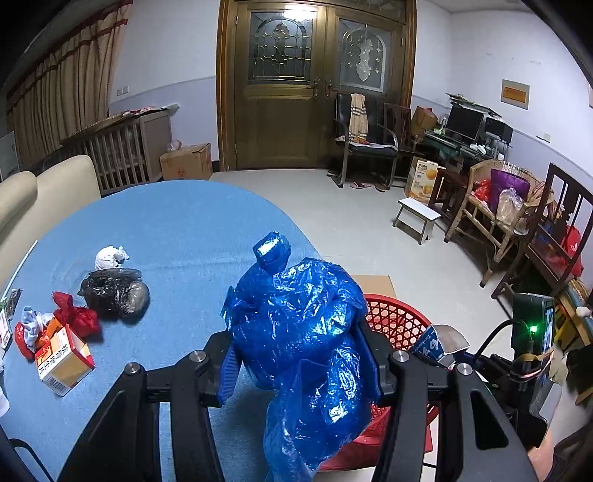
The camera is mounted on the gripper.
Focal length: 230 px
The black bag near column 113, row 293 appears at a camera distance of 221 mm.
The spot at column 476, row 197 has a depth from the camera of 1217 mm.
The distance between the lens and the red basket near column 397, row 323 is 358 mm.
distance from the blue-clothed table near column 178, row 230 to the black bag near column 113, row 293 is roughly 212 mm
